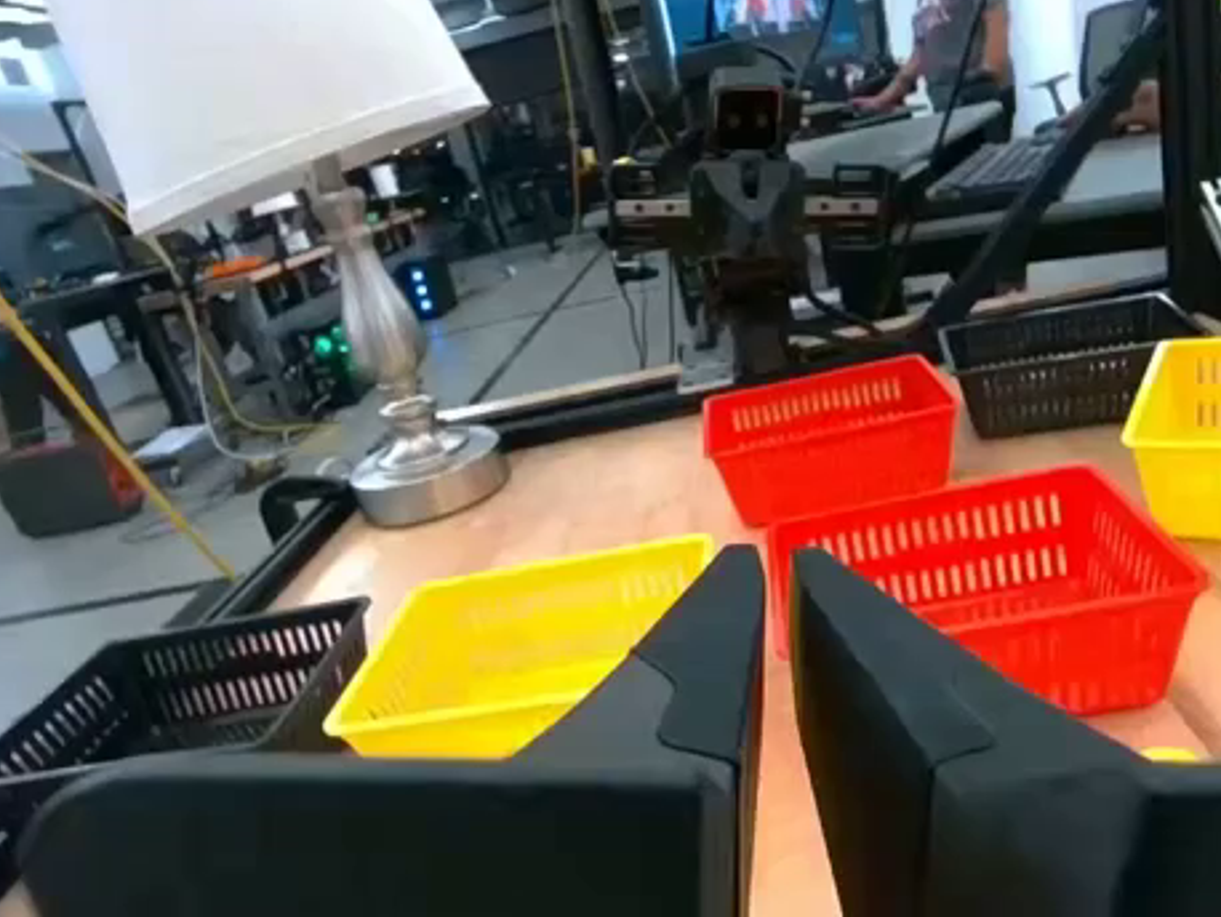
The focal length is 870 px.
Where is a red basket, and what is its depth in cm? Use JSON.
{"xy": [1022, 558], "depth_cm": 39.7}
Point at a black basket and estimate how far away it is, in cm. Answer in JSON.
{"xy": [222, 686], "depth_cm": 44.4}
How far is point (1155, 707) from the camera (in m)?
0.317
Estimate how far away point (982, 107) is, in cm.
141.5
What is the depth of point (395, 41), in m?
0.561
